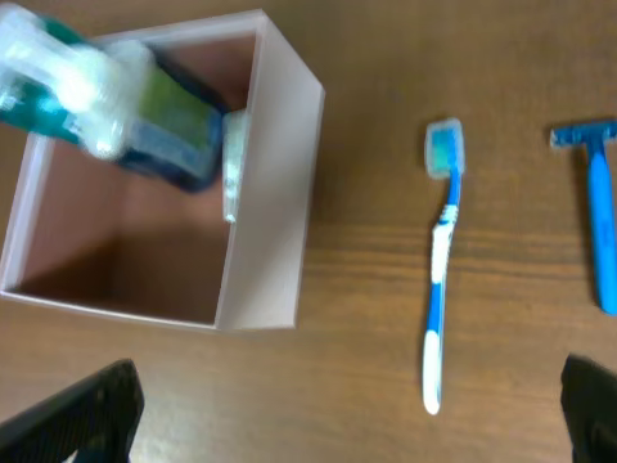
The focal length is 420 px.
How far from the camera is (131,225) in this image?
396 millimetres

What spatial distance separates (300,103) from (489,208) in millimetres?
151

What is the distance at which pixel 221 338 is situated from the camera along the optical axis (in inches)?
13.18

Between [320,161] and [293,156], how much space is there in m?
0.04

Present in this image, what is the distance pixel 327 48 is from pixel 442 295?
0.717 ft

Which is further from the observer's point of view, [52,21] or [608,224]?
[52,21]

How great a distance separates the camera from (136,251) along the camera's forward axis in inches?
15.30

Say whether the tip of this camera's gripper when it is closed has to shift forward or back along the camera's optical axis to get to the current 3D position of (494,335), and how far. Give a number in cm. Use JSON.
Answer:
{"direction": "forward", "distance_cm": 15.6}

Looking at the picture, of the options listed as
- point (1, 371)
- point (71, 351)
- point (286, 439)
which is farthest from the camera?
point (1, 371)

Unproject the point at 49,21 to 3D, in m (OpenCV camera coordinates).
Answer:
(-0.154, -0.126, 0.259)

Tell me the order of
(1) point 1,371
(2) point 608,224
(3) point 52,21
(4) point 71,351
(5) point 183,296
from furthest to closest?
(1) point 1,371, (4) point 71,351, (5) point 183,296, (3) point 52,21, (2) point 608,224

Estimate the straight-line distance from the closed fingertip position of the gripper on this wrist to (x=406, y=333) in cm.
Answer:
19.1

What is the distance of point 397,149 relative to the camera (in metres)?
0.30

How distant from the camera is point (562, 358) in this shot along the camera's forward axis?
0.763 feet

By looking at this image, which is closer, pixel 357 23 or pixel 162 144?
pixel 162 144

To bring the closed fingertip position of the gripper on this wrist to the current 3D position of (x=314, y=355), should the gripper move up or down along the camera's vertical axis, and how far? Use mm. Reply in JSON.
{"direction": "down", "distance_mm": 54}

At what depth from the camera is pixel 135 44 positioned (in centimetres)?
29.2

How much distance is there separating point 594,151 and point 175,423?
1.172 feet

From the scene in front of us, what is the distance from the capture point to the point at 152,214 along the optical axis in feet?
1.27

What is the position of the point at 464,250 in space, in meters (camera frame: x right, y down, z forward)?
(0.103, 0.012, 0.267)

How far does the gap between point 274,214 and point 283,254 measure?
0.101ft

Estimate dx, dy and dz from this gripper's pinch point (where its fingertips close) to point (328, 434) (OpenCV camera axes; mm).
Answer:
(7, 104, 191)

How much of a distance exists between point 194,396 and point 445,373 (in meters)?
0.20

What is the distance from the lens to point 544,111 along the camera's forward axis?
26.0 centimetres

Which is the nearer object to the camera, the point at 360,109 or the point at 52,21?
the point at 52,21

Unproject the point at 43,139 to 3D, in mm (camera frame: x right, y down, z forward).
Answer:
(-206, -72, 339)

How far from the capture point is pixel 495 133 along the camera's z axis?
27.1 centimetres
